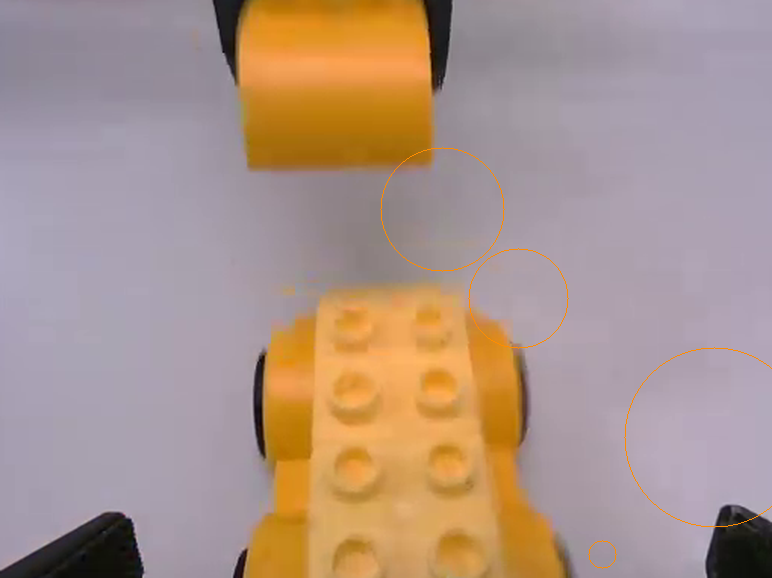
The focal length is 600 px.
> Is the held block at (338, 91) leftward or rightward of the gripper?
That's left.
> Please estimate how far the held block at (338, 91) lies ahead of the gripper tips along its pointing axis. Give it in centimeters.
3.6 centimetres along the approach axis.
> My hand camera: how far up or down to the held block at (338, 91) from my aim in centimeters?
Offset is 6.5 centimetres up.
